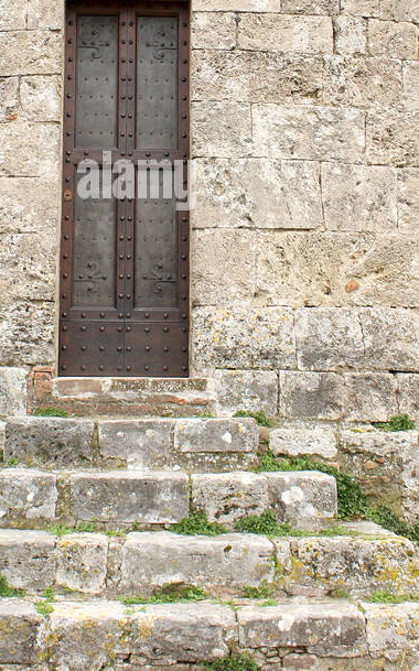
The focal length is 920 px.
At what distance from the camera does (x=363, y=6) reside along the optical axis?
5.43 meters

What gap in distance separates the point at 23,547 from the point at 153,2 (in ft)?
11.0

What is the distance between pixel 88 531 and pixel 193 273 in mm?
1654

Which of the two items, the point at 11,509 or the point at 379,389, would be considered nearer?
the point at 11,509

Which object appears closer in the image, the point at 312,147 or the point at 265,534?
the point at 265,534

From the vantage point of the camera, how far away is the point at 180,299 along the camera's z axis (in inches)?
217

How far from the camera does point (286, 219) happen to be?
533cm

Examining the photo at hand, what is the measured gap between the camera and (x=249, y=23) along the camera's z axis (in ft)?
17.4

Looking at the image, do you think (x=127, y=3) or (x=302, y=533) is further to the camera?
(x=127, y=3)

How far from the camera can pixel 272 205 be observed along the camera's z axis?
532 cm

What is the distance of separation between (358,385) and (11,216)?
2.20m

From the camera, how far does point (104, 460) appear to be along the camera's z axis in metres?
4.68

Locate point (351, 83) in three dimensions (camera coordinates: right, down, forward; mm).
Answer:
(838, -1500, 5418)

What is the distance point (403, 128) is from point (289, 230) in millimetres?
953

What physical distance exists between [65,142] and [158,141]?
22.2 inches

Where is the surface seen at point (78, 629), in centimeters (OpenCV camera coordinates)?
(-51, 113, 371)

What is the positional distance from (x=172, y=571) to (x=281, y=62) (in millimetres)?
2950

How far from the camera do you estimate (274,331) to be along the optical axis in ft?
17.4

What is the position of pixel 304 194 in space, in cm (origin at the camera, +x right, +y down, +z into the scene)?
(55, -82, 535)

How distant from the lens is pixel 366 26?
545 cm

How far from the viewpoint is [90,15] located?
5.53m
